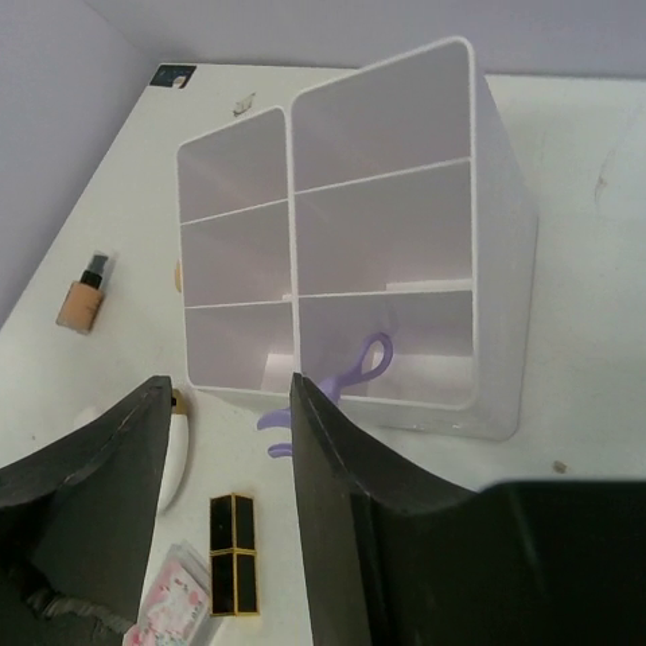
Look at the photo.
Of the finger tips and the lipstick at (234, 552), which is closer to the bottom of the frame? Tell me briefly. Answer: The lipstick at (234, 552) is closer to the bottom edge than the finger tips.
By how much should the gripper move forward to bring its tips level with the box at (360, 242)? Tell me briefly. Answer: 15.5 cm.
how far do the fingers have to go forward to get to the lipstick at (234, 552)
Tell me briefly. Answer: Around 2.1 cm forward.
